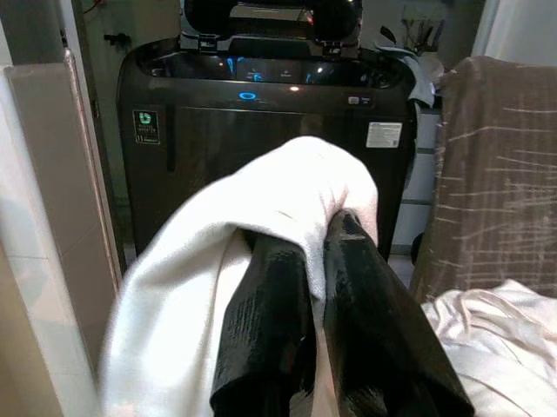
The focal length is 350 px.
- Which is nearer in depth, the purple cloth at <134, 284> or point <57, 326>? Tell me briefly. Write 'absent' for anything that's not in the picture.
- absent
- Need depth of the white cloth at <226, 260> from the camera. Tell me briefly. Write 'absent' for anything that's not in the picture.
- Roughly 85 mm from the viewpoint.
